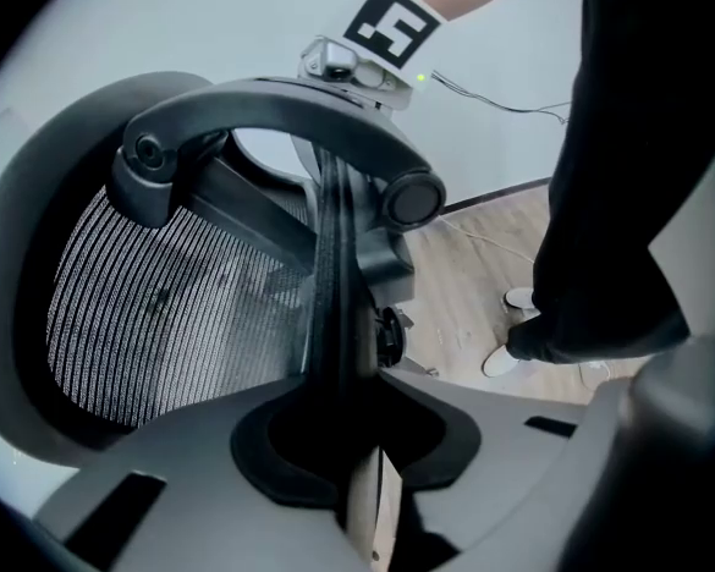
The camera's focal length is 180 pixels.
### depth of the surface at [452, 315]
A. 122.5 in
B. 69.3 in
C. 39.2 in
D. 216.7 in
C.

### Compute the depth of the surface at [507, 268] in camera coordinates.
A. 55.9 in
B. 26.6 in
C. 80.9 in
D. 38.6 in
D.

### Depth estimate for the surface at [522, 330], please.
A. 42.8 in
B. 29.1 in
B.

